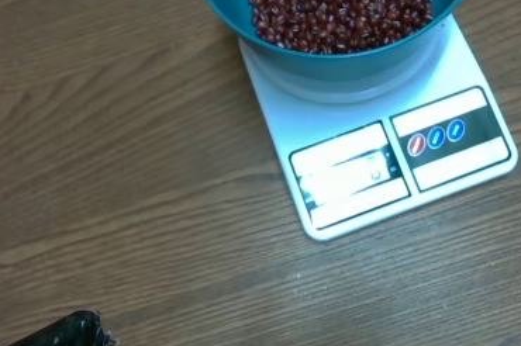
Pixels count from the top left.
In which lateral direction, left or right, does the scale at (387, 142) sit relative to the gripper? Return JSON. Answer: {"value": "right"}
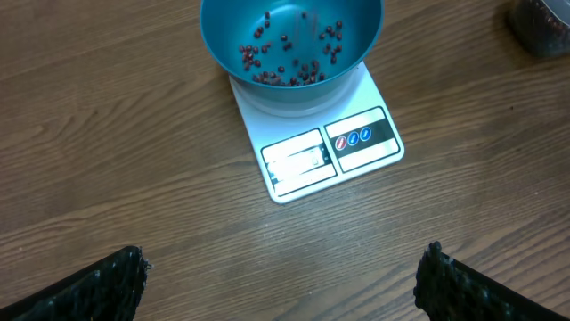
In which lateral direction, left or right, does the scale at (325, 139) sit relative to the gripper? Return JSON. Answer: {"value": "right"}
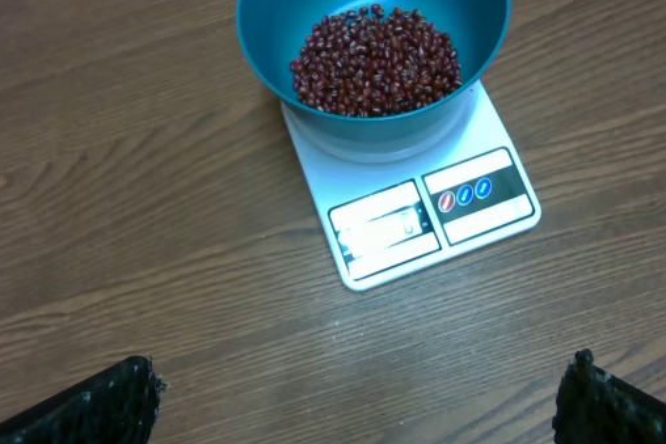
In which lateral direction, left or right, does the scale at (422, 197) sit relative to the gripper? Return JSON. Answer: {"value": "right"}
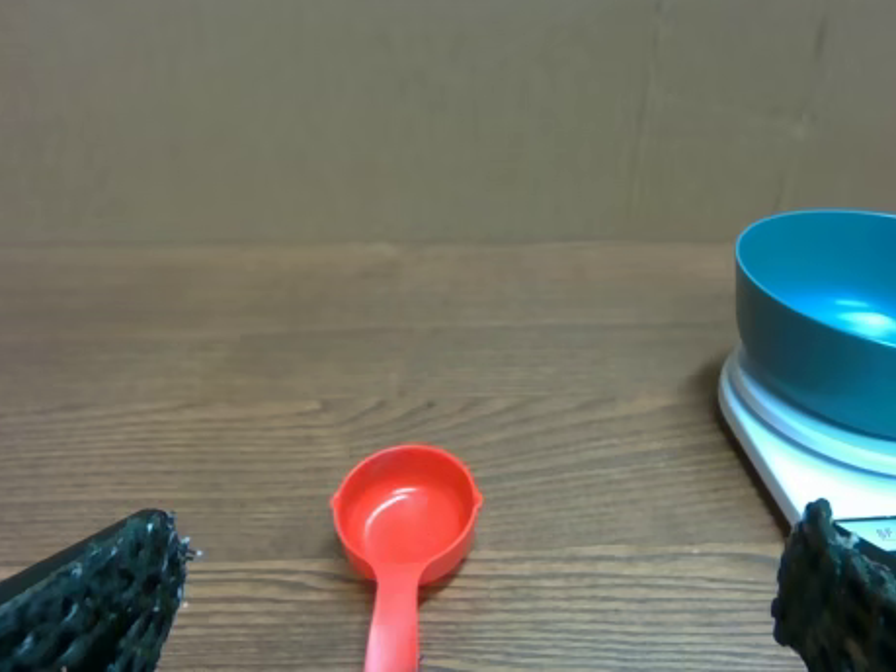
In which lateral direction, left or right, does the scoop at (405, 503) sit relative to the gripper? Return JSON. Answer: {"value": "left"}
